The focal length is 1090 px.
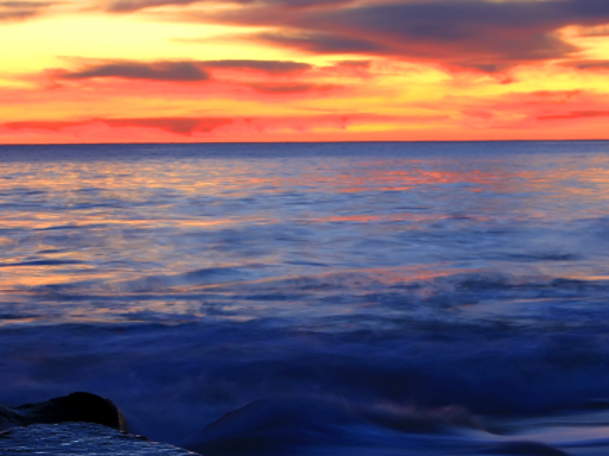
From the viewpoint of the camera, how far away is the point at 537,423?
25.7 ft

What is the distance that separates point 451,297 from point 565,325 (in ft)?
6.67

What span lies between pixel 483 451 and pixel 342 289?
6.59m

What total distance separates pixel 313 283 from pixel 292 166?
4954 cm

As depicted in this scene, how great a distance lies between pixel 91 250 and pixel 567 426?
11296 millimetres

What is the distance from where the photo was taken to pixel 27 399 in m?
8.76

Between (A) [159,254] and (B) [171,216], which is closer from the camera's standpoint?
(A) [159,254]

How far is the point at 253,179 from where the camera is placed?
44826 millimetres

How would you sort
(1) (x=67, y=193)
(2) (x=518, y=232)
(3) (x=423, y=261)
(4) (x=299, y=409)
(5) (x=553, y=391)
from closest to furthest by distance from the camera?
(4) (x=299, y=409)
(5) (x=553, y=391)
(3) (x=423, y=261)
(2) (x=518, y=232)
(1) (x=67, y=193)

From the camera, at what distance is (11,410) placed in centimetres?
526

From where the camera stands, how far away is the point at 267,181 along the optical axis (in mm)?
41650

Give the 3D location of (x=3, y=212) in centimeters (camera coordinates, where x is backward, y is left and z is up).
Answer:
(-2593, 716, 36)

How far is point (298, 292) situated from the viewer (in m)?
13.1

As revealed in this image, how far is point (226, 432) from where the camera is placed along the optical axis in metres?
6.77

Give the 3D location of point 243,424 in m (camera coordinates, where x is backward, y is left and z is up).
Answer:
(-6.85, 0.39, -1.25)

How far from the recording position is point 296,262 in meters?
15.8

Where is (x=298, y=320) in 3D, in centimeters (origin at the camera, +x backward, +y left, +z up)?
(-1143, 7, -97)

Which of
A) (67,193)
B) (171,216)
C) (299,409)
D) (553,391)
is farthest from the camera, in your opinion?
(67,193)

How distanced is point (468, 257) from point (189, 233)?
20.1 ft

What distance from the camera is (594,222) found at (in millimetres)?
21498

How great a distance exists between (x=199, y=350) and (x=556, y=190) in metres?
25.3

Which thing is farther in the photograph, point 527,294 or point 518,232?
point 518,232
